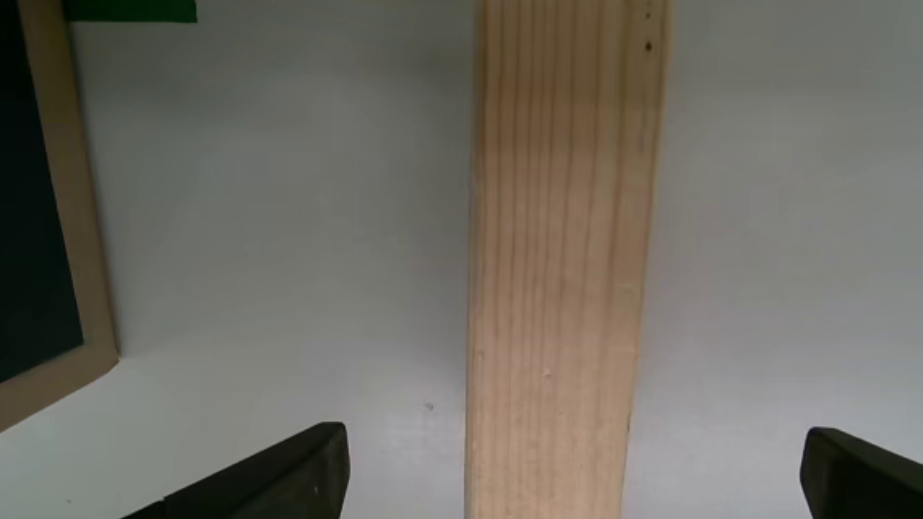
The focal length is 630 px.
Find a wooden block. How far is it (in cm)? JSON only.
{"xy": [570, 78], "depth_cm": 11.7}
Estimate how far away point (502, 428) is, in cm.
13.8
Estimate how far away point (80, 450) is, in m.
0.221
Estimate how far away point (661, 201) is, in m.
0.182
